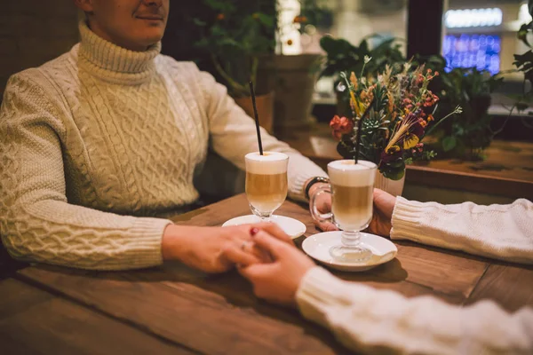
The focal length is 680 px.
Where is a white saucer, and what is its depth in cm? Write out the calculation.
Position in the image: (334, 238)
Edges: (302, 248), (397, 252)
Size in the image = √((397 − 302)² + (252 − 248)²) = 95 px
True size ≈ 14.5 cm
Depth = focal length × true size / size in the image = 680 × 14.5 / 95 = 103.8 cm
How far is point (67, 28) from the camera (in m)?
1.585
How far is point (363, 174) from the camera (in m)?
0.973
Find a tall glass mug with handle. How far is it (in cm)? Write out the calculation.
Position in the image: (348, 206)
Edges: (347, 261), (349, 160)
Size in the image = √((349 − 347)² + (261 − 160)²) = 101 px
True size ≈ 14.7 cm
Depth = focal length × true size / size in the image = 680 × 14.7 / 101 = 99.0 cm
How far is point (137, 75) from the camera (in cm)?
132.9
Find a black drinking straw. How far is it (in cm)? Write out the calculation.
Position in the image: (256, 117)
Edges: (250, 82), (262, 154)
Size in the image = √((262 − 250)² + (154 − 82)²) = 73 px
True size ≈ 11.9 cm
Depth = focal length × true size / size in the image = 680 × 11.9 / 73 = 110.8 cm
